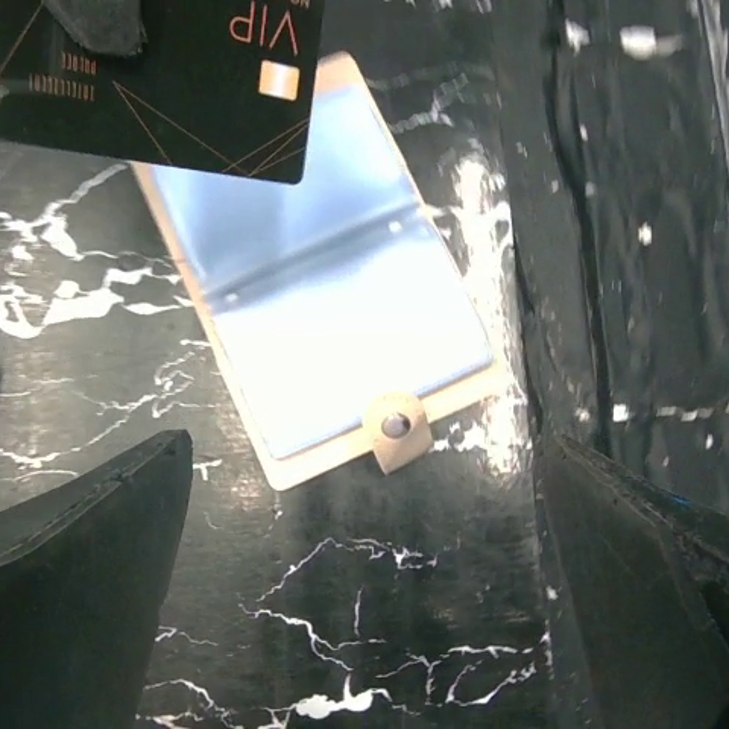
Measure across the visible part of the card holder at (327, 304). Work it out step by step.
True size: about 10.3 cm
Edge pixels: (200, 321), (430, 217)
Apparent size = sqrt((430 - 200)^2 + (321 - 217)^2) = 252 px
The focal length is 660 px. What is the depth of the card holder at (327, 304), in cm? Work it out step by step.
Distance from the camera = focal length * true size / apparent size = 660 * 10.3 / 252 = 27.0 cm
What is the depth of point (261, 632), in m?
0.251
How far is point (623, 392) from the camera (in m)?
0.270
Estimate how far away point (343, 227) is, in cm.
26.9
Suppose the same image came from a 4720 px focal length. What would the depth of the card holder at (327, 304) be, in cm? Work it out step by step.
Distance from the camera = focal length * true size / apparent size = 4720 * 10.3 / 252 = 192.9 cm
